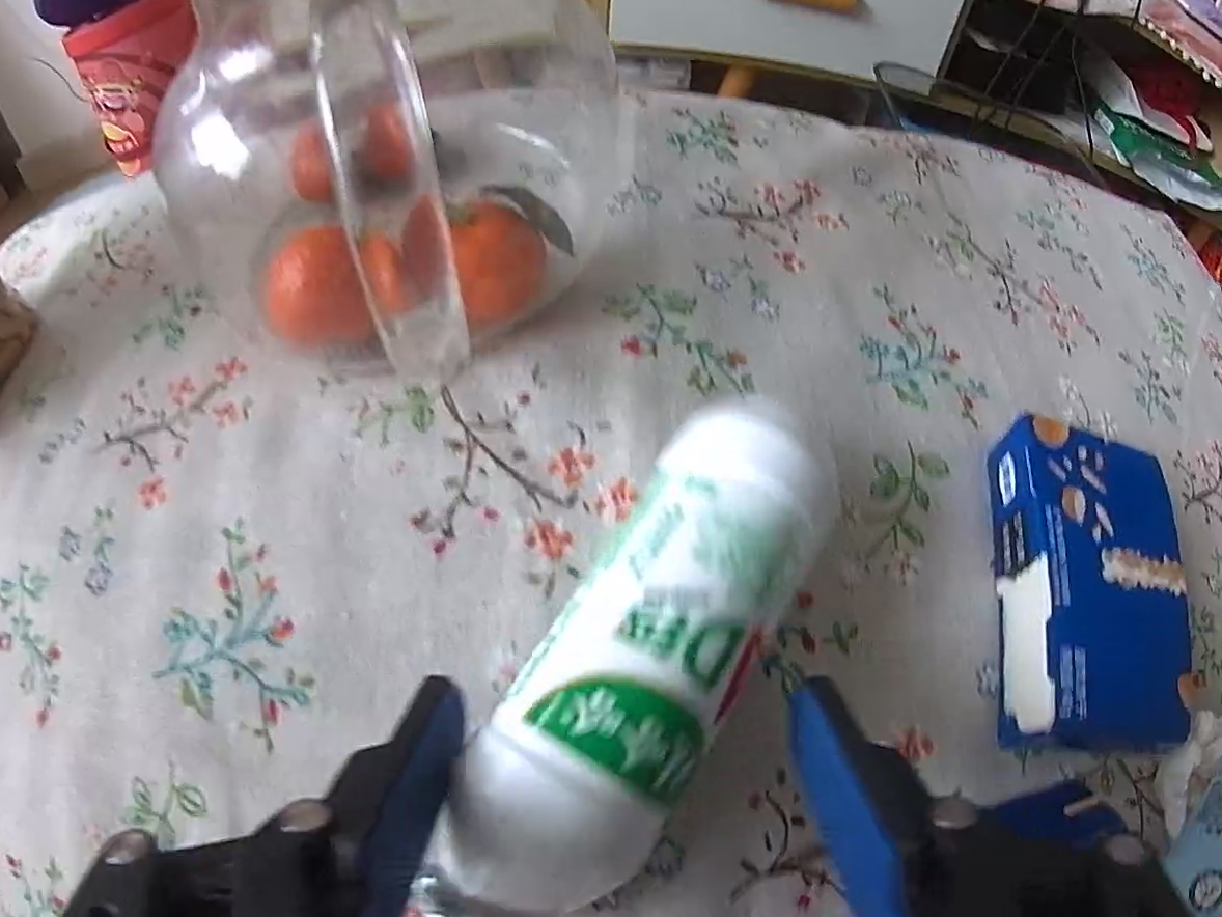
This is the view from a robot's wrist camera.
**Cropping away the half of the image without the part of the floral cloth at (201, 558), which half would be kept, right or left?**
Left

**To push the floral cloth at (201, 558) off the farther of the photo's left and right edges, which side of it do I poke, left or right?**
Left

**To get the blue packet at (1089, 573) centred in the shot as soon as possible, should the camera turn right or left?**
Right

